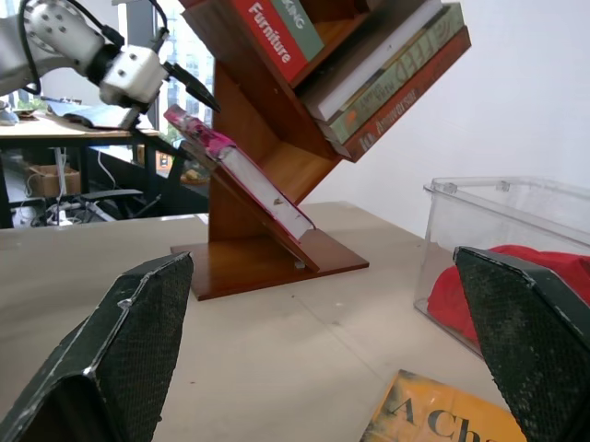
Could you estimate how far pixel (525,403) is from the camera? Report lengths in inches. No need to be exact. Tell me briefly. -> In camera coordinates, pixel (525,403) has a depth of 3 inches.
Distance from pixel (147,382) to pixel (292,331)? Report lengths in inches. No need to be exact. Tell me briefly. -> Taking depth into account, pixel (292,331) and pixel (147,382) are 15 inches apart.
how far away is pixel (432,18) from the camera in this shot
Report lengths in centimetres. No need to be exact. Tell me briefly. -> The distance between the lens and pixel (432,18) is 45 centimetres.
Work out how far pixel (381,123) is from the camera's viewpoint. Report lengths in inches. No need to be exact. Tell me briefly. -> In this image, the depth of pixel (381,123) is roughly 19 inches.
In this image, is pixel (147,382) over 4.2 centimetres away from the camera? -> yes
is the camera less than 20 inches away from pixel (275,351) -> yes
